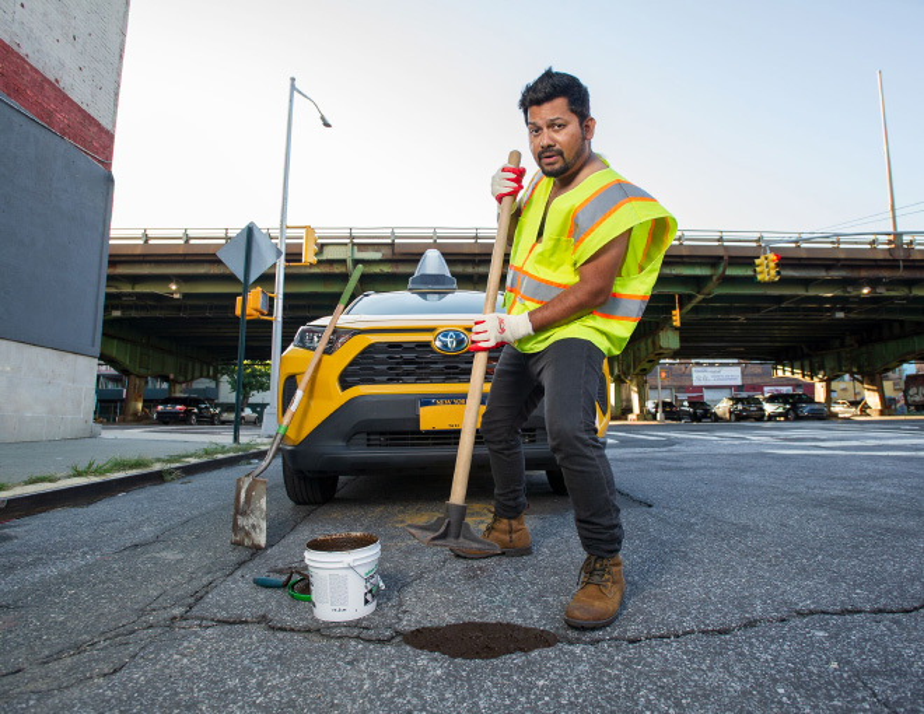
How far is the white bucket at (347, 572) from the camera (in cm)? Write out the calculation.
Opposite edges: (342, 533), (342, 622)
Actual size ≈ 26.5 cm
Apparent size = 622 - 533 = 89 px
Focal length ≈ 540 px
Depth = focal length × actual size / apparent size = 540 × 26.5 / 89 = 160.8 cm
